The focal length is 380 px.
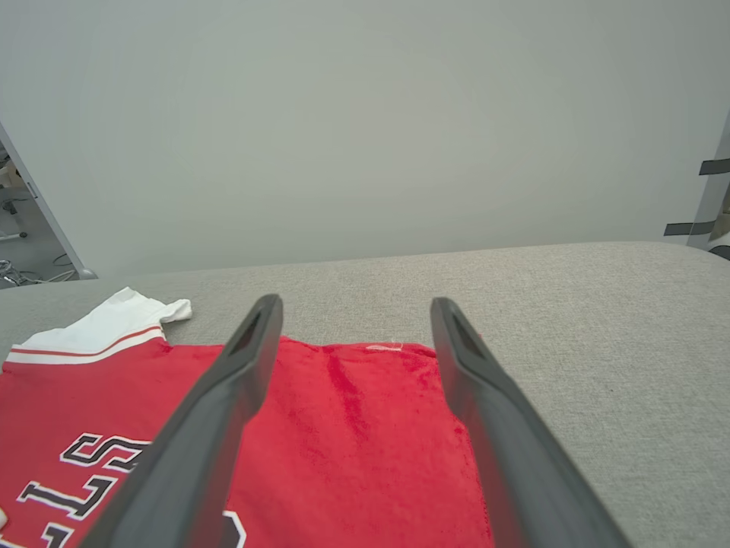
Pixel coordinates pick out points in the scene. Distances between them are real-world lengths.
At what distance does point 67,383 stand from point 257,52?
48.1 centimetres

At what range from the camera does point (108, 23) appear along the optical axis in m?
0.53

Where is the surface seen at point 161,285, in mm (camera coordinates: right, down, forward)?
(-256, 14, 455)

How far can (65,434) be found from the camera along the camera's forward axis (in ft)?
0.84

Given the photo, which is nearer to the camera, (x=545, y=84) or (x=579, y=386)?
(x=579, y=386)

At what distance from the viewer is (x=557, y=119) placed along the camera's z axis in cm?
51.7

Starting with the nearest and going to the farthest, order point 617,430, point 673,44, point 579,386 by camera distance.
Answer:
1. point 617,430
2. point 579,386
3. point 673,44

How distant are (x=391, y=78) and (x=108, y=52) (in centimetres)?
45.1

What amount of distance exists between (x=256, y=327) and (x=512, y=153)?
550mm

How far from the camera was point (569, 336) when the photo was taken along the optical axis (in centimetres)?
29.7

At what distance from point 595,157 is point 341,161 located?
1.198 ft

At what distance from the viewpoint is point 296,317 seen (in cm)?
35.2

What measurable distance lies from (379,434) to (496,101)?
470 mm

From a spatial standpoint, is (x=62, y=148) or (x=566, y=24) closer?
(x=566, y=24)

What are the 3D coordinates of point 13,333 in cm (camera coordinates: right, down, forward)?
(-40.2, 6.9, 39.3)

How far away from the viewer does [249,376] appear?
0.258 ft

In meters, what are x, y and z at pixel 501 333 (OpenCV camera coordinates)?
(0.108, 0.047, 0.304)

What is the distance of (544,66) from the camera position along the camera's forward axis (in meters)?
0.48

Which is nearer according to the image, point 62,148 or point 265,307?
point 265,307

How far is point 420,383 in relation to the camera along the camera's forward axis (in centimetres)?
26.2

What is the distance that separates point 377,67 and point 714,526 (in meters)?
0.55

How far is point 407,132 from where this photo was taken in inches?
21.78

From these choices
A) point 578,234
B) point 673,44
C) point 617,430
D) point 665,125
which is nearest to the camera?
point 617,430
